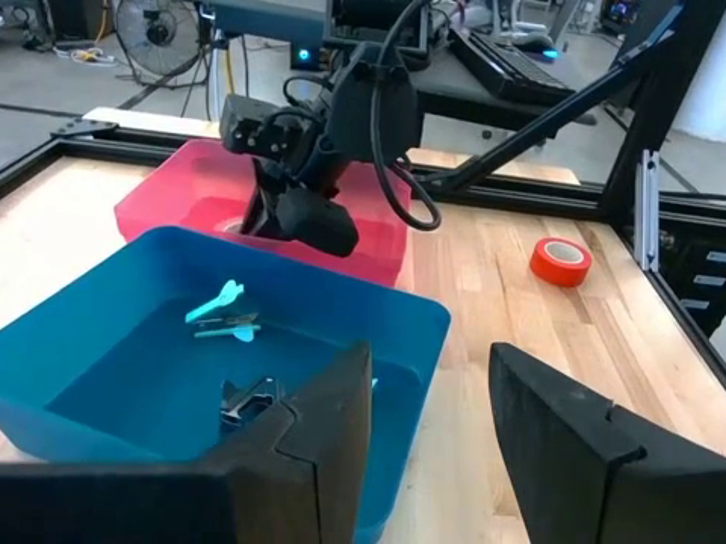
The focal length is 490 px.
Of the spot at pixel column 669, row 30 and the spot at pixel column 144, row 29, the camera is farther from the spot at pixel column 144, row 29.
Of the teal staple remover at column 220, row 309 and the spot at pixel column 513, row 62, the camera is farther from the spot at pixel column 513, row 62.
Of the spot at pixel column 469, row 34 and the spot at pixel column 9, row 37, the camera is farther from the spot at pixel column 9, row 37.
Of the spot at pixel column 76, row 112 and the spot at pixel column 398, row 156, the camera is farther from the spot at pixel column 76, row 112.
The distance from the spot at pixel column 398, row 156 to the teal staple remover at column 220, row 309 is 19 centimetres.
